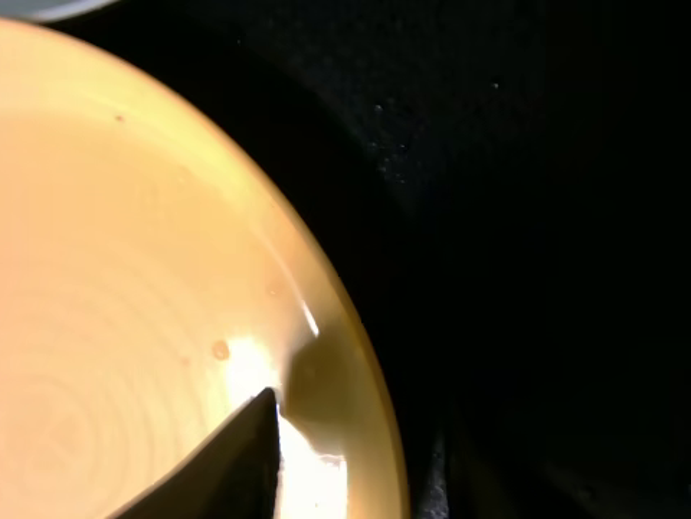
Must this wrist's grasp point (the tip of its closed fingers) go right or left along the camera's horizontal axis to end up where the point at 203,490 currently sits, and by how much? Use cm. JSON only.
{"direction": "left", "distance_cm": 2.1}

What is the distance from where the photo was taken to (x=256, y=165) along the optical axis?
0.347ft

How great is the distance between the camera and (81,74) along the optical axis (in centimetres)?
10.4

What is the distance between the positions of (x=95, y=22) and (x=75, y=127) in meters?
0.026

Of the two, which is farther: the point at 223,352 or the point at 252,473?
the point at 223,352

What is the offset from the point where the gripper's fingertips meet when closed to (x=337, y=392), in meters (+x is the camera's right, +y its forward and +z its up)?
(-0.004, 0.001, 0.007)

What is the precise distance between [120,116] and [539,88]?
0.089 metres

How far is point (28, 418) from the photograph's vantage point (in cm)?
11.9

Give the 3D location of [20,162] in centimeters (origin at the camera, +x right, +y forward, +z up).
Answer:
(-7.8, 11.3, 2.3)

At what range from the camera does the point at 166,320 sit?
10.7cm

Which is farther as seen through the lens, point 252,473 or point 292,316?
point 292,316

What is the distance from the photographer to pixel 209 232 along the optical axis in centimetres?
10.2

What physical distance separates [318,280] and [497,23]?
0.205 ft

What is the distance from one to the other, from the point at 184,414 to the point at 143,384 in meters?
0.012

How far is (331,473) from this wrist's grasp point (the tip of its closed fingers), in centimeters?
1.2

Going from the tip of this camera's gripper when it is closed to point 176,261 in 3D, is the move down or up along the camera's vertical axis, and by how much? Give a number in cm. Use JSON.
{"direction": "up", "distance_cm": 3.4}

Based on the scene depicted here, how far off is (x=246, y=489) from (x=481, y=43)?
9.0 centimetres

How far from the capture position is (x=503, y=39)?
0.092 m

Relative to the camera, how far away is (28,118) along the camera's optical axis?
0.111 meters

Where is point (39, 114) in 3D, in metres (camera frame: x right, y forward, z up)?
(-0.072, 0.110, 0.034)

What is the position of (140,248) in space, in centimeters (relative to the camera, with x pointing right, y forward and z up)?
(-4.7, 10.7, 0.2)

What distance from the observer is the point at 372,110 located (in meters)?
0.100

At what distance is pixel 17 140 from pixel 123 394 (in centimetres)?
6.5

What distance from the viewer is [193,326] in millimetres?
105
